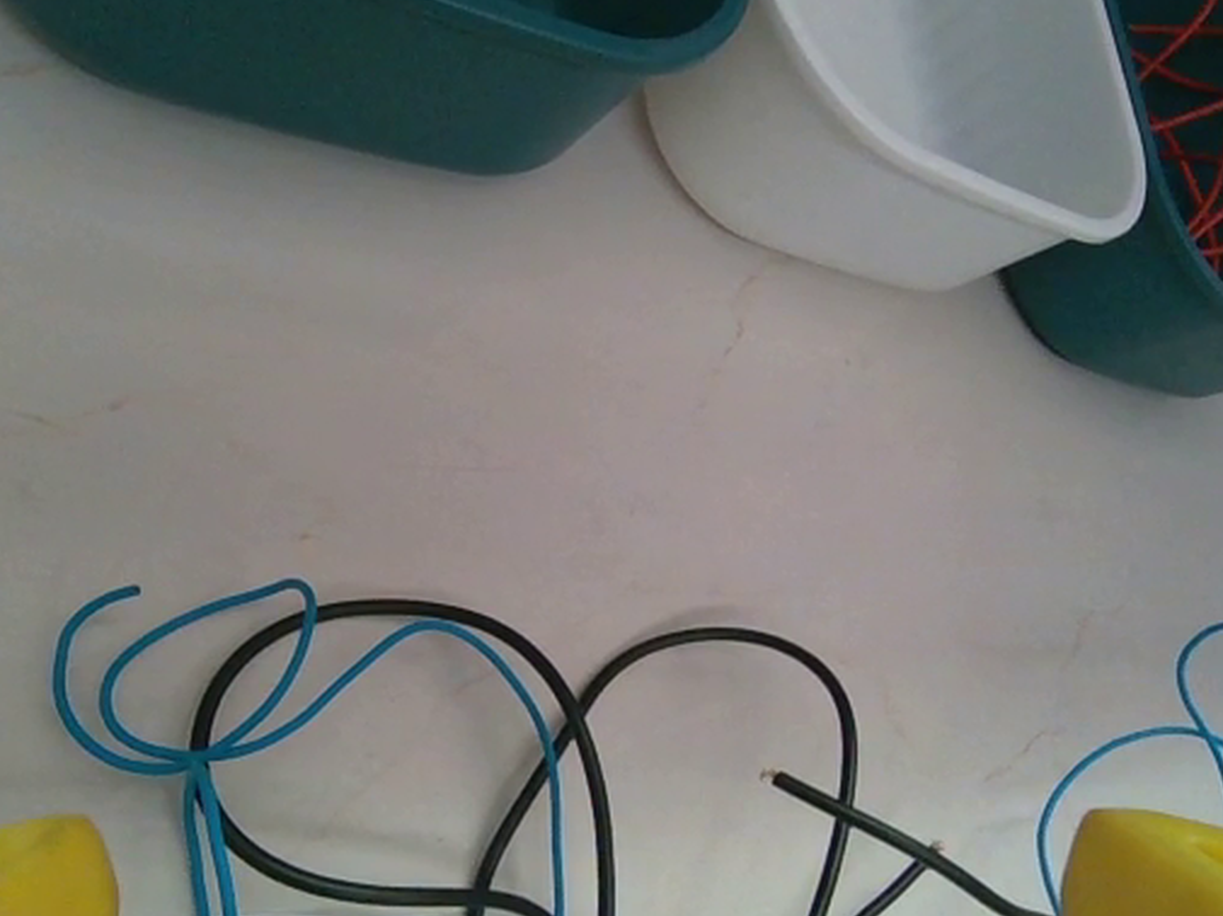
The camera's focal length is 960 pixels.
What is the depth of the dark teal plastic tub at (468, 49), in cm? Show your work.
True size ≈ 13.1 cm
Edge pixels: (59, 50), (710, 50)
Size in pixels = 710 - 59 = 651 px
Depth = focal length * true size / size in pixels = 960 * 13.1 / 651 = 19.3 cm
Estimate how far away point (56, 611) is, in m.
0.165
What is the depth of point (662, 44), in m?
0.192
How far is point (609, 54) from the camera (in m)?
0.184
